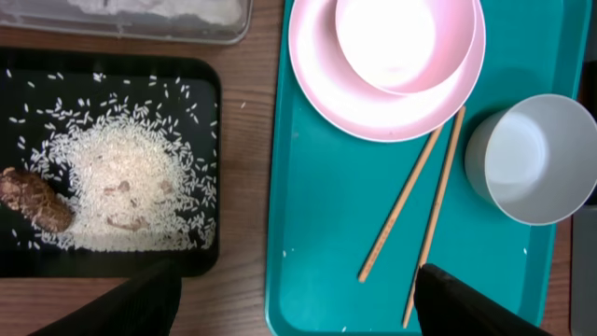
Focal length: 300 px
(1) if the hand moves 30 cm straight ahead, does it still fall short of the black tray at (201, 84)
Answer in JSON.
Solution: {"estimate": false}
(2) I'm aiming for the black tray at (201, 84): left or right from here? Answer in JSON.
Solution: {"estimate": "left"}
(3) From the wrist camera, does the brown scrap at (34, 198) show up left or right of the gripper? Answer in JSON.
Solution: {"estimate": "left"}
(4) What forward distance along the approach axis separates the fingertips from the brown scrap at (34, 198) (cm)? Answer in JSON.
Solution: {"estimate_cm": 14.5}
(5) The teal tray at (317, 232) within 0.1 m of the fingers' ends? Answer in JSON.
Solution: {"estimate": false}
